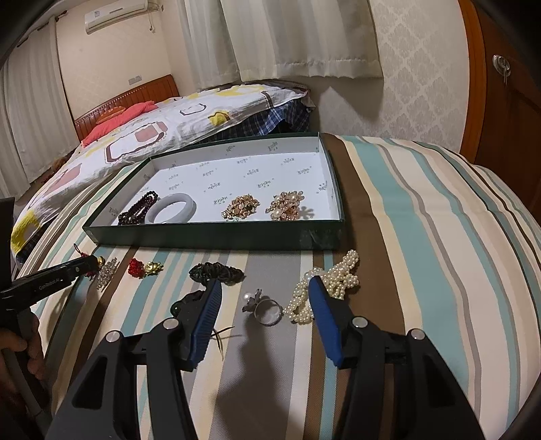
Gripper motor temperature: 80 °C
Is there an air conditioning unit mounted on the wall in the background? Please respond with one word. Yes
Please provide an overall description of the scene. The photograph shows a bedroom in which a shallow, dark-edged tray with a white interior rests on a striped cover. Small ornamental items lie in and around the tray, while black gripper fingers are visible at the lower edge. A bed with a patterned quilt and a red pillow stands in the background.
Give me the range from the camera to pixel (190, 138). Answer in metres. 0.657 meters
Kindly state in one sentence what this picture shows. The picture shows black robotic gripper fingers above a striped cover on which a tray and several decorative trinkets have been placed in a bedroom.
So which is further, pixel (243, 132) or pixel (180, 271)? pixel (243, 132)
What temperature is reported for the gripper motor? 80 °C
the depth at the rhinestone pin at (107, 272) in metres? 0.187 meters
From the rhinestone pin at (107, 272), how far is the green box at (210, 235) in metres? 0.142 meters
